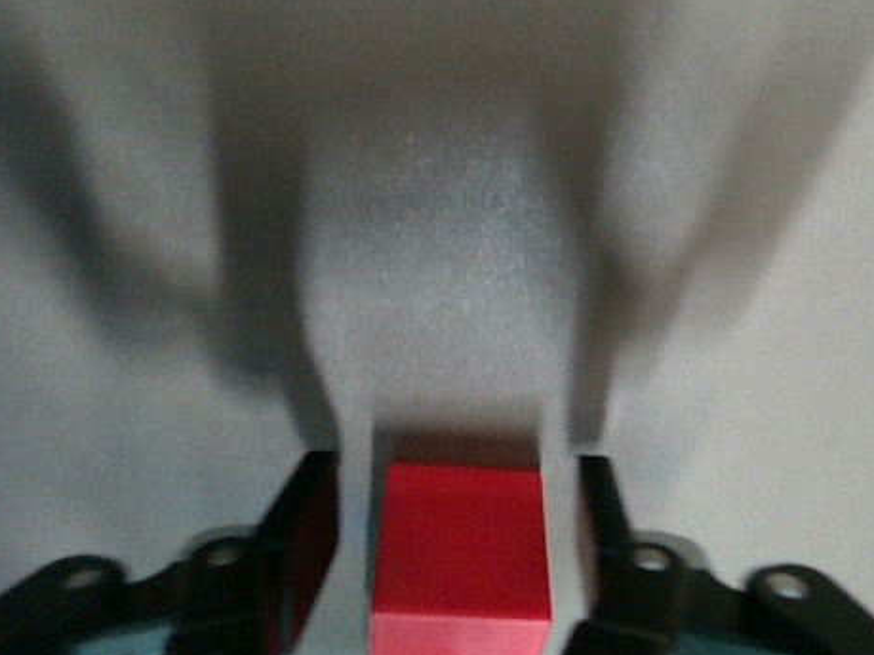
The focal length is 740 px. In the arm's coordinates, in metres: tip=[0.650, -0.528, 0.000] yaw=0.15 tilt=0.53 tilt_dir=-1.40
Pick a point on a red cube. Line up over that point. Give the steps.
Red cube: pixel (459, 562)
Spot straight below the gripper: (457, 508)
Offset right in the image ≈ 0.003 m
Offset up in the image ≈ 0.024 m (measured in the arm's xy plane; from this camera angle, the point appears below the landing spot)
Image right, in the arm's axes = (cos(yaw), sin(yaw)) = (cos(0.15), sin(0.15)) = (0.989, 0.149)
Image up, in the arm's axes = (-sin(yaw), cos(yaw)) = (-0.149, 0.989)
Move = offset right × image right + offset up × image up = 0.003 × (0.989, 0.149) + 0.024 × (-0.149, 0.989) = (-0.001, 0.024) m
Goal = tip + move = (0.650, -0.528) + (-0.001, 0.024) = (0.649, -0.504) m
Distance to move = √((-0.001)² + 0.024²) = 0.024 m
Already lined up (within 0.02 m)? 0.024 ≥ 0.02, so no
